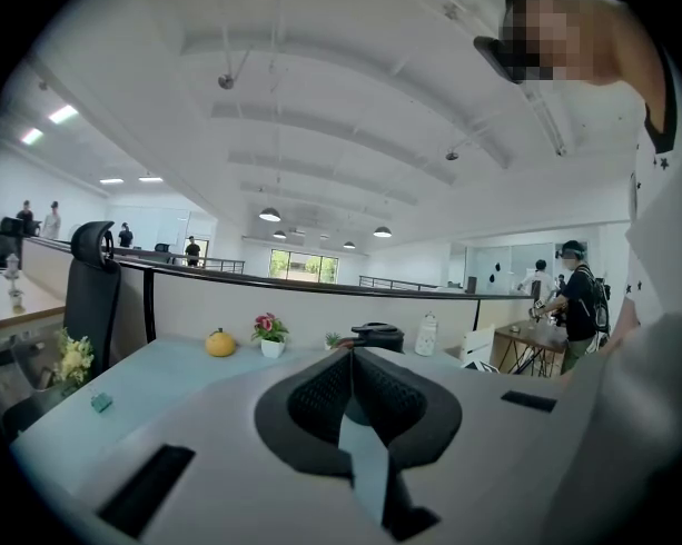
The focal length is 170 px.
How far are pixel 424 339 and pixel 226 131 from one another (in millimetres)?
4460

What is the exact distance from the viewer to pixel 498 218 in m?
2.517

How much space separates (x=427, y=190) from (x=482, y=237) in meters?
1.914

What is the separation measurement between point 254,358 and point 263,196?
541.9 centimetres

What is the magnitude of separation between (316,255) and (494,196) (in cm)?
528.6

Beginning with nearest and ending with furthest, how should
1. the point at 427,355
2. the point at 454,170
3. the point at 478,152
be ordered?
the point at 427,355, the point at 478,152, the point at 454,170

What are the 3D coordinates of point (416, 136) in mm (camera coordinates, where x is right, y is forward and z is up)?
(1380, 2390, 2515)

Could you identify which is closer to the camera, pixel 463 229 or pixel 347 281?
pixel 463 229

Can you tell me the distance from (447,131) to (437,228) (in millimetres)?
2503

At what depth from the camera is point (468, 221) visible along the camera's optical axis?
3211mm

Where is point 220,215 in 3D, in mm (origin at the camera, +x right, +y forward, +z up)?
(-3446, 4092, 1610)

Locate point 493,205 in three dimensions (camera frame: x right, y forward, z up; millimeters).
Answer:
(3211, 2625, 1406)

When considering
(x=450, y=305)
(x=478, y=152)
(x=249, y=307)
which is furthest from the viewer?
(x=478, y=152)

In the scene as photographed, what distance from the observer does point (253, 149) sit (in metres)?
3.049

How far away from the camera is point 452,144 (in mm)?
2288

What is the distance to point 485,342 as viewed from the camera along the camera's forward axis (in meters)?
0.783

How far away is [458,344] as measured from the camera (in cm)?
92.3

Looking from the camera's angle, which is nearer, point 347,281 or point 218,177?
point 218,177

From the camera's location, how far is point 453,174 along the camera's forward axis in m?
3.169

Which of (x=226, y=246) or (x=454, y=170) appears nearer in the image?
(x=454, y=170)

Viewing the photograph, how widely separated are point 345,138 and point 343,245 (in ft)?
12.332

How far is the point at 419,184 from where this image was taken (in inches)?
148.18

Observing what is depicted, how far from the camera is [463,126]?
1.699 metres
